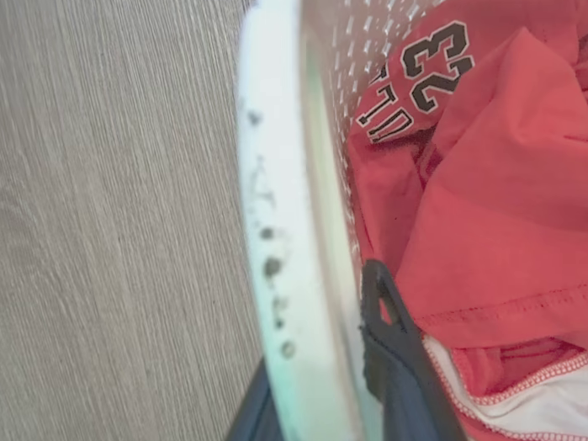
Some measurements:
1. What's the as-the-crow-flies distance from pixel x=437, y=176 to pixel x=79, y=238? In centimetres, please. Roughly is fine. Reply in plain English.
They're about 30 centimetres apart.
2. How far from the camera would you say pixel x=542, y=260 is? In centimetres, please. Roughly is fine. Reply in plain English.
Maybe 13 centimetres.
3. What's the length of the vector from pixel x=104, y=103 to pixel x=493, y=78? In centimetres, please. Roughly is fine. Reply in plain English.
That's roughly 30 centimetres.
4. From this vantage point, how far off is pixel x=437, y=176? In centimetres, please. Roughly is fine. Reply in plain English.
14 centimetres.
